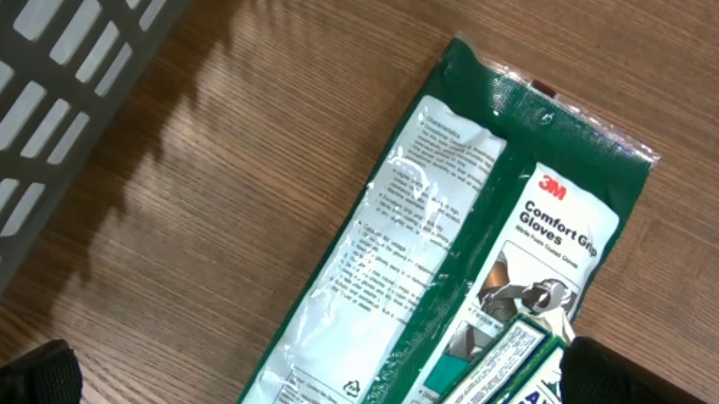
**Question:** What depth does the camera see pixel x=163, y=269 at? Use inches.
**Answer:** It's roughly 9.6 inches from the lens.

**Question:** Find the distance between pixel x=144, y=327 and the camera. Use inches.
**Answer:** Pixel x=144, y=327 sits about 9.5 inches away.

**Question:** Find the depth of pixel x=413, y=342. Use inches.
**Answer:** Pixel x=413, y=342 sits about 9.2 inches away.

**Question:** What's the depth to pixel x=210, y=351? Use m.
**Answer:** It's roughly 0.243 meters from the lens.

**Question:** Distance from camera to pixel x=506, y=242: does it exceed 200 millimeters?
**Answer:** yes

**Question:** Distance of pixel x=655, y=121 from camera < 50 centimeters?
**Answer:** yes

